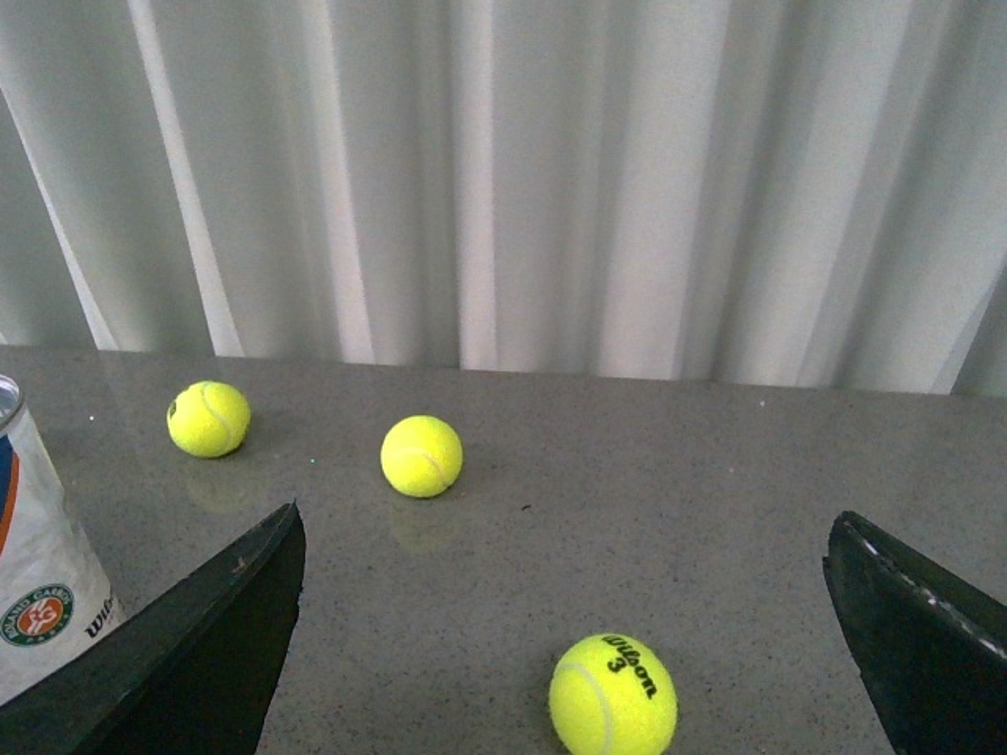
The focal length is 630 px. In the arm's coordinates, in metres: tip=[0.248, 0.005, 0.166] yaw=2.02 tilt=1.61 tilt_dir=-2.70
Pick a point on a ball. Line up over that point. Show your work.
Ball: at (614, 700)
Spot straight below the gripper: below the image
Error right in the image: about 0.044 m
Error up in the image: about 0.125 m
Image right, in the arm's axes = (cos(yaw), sin(yaw)) = (cos(2.02), sin(2.02)) = (-0.434, 0.901)
Image up, in the arm's axes = (-sin(yaw), cos(yaw)) = (-0.901, -0.434)
Move = error right * image right + error up * image up = 0.044 * (-0.434, 0.901) + 0.125 * (-0.901, -0.434) = (-0.132, -0.015) m
Goal = tip + move = (0.248, 0.005) + (-0.132, -0.015) = (0.116, -0.010) m
Distance to move = sqrt((-0.132)^2 + (-0.015)^2) = 0.133 m
Lined up before the move (within 0.02 m)? 0.133 >= 0.02, so no
